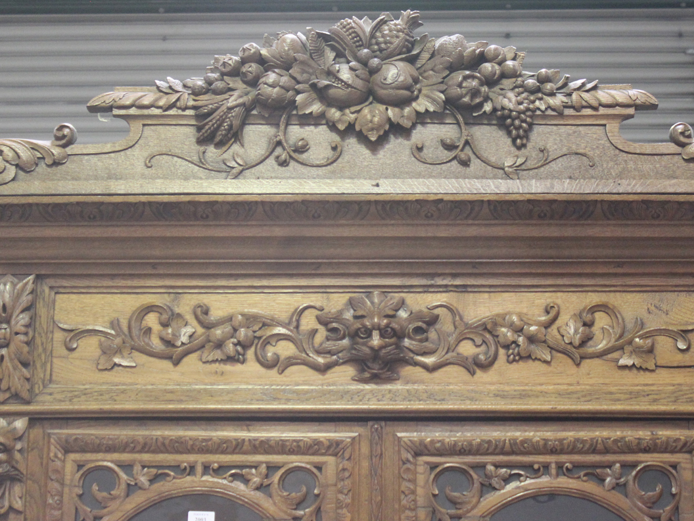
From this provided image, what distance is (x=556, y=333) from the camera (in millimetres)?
1941

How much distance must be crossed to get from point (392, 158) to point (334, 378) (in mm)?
559

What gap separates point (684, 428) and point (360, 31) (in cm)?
124

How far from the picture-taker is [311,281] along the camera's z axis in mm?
1985

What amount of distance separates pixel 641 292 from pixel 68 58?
316 cm

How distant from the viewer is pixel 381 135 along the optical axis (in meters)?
2.01

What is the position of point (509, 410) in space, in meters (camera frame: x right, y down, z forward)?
(0.38, 0.35, 1.88)

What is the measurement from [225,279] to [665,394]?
3.61 feet

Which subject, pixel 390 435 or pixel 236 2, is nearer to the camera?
pixel 390 435

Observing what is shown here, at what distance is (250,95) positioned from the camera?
2024 millimetres

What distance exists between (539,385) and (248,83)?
3.39 ft

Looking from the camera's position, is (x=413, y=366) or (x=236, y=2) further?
(x=236, y=2)

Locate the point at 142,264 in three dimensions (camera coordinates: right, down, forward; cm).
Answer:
(-50, 1, 201)

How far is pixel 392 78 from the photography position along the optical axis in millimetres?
1990

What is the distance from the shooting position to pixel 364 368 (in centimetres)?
194

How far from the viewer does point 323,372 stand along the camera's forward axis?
1.95 m

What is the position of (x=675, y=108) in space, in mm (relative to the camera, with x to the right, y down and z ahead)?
(1566, -725, 3783)

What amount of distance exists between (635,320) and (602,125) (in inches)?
19.3

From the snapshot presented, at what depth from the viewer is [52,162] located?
203 centimetres

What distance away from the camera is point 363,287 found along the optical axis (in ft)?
6.48
